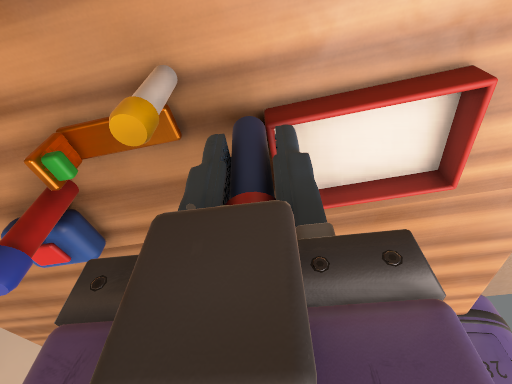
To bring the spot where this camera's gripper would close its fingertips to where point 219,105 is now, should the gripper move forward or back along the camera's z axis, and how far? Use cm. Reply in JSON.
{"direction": "forward", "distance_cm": 3.5}

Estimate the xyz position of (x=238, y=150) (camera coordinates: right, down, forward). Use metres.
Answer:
(-0.009, -0.022, 0.144)

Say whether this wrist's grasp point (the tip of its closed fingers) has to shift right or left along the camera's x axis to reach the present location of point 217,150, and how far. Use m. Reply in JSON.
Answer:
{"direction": "left", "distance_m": 0.018}

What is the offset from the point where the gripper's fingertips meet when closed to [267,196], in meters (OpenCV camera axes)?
(0.006, 0.027, -0.045)

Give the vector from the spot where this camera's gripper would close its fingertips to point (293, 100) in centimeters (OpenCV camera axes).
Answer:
(2.8, -4.0, 3.3)

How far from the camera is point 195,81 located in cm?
17.9

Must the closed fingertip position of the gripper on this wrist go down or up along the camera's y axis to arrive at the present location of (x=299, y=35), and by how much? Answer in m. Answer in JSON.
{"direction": "up", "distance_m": 0.071}

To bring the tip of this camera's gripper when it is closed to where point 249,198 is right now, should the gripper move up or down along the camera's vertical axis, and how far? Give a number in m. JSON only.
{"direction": "down", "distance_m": 0.027}

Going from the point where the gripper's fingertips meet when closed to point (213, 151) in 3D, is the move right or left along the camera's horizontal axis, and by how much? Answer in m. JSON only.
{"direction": "left", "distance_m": 0.020}

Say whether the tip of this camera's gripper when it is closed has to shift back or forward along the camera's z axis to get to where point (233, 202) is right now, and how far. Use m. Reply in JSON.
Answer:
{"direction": "back", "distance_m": 0.046}

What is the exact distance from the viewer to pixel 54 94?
0.605ft

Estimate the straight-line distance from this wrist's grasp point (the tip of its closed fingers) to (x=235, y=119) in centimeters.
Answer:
5.3

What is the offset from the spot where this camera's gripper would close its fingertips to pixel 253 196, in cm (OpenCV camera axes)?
(0.0, 2.6, -4.7)

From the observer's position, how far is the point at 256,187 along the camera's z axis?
118 millimetres

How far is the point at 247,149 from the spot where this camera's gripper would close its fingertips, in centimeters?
1.6

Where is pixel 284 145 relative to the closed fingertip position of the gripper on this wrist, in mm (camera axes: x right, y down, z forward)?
(15, 2, -27)

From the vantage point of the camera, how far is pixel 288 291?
4.1 cm

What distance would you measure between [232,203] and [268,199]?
0.59 inches
